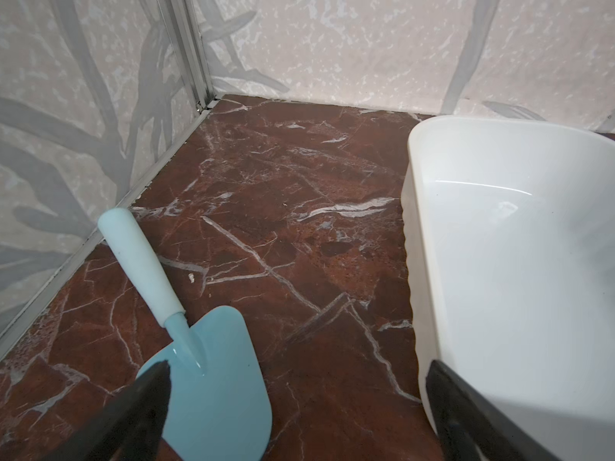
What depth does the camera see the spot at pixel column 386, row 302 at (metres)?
approx. 0.196m
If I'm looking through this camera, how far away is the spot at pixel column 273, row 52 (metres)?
approx. 0.382m
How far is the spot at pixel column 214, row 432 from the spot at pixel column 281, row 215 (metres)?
approx. 0.162m
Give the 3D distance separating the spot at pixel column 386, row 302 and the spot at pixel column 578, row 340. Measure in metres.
approx. 0.123m
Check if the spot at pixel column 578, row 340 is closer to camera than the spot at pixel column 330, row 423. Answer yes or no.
no
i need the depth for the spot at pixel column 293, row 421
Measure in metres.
approx. 0.151m
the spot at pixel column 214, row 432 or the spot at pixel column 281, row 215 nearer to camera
the spot at pixel column 214, row 432
